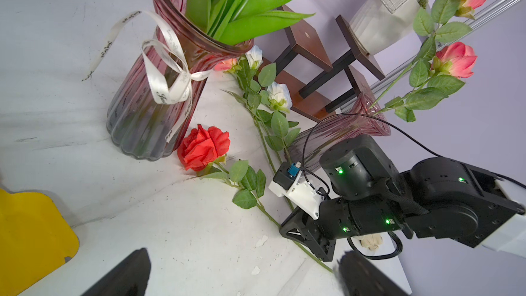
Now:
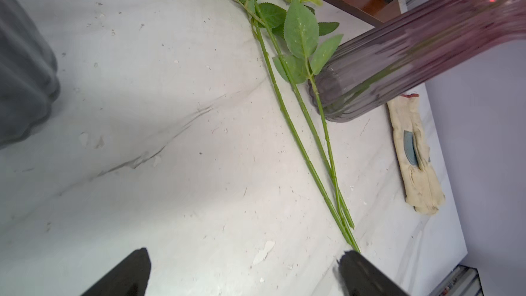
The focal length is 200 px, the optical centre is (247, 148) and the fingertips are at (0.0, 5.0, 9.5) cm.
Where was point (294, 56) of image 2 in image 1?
[276, 136]
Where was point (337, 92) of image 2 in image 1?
[300, 156]
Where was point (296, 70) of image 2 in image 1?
[277, 143]
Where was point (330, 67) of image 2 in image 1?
[295, 143]
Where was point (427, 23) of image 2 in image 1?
[338, 124]
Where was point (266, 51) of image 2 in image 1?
[262, 132]
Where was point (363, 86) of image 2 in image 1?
[315, 151]
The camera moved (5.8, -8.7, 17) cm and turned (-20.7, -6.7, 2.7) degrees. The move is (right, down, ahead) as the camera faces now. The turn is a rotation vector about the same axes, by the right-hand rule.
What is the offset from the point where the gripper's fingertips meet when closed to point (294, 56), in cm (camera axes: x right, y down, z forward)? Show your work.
Match in image 1: (276, 136)
Lens distortion: small
Corrected for the turn = (276, 136) rotated by (20.7, 6.7, -2.7) degrees = (302, 55)
Shift in x = 302 - 294 = 8 px, too small to triangulate
Depth by eye ~ 26.5 cm
Right of the camera ~ 6.2 cm
Down from the camera ~ -11.4 cm
From the fingertips = (right, down, depth) - fingertips = (6.2, -11.4, 26.5) - (0.0, 5.0, 9.5) = (6.2, -16.4, 17.0) cm
Between the fingers? no
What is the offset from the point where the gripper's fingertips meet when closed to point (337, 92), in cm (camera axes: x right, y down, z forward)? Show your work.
Match in image 1: (300, 156)
Lens distortion: small, but non-square pixels can throw off triangulation
Depth by eye ~ 26.2 cm
Right of the camera ~ 11.8 cm
Down from the camera ~ -7.0 cm
From the fingertips = (right, down, depth) - fingertips = (11.8, -7.0, 26.2) - (0.0, 5.0, 9.5) = (11.8, -12.0, 16.7) cm
Between the fingers? no
